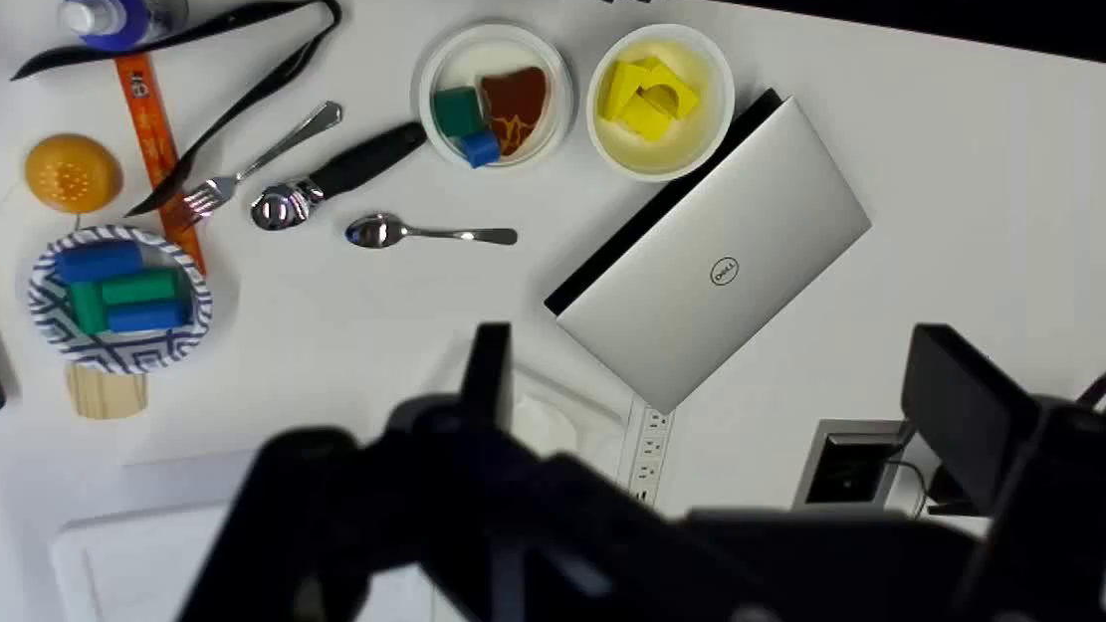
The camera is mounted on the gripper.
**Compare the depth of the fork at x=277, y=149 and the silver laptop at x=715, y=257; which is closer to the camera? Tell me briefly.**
Closer: the fork

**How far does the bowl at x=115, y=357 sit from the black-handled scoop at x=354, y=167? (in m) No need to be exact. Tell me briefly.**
Estimated: 0.29 meters.

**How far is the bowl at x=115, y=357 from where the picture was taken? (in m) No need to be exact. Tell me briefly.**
About 0.70 meters.

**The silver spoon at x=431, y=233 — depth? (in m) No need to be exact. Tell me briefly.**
That's 0.77 meters.

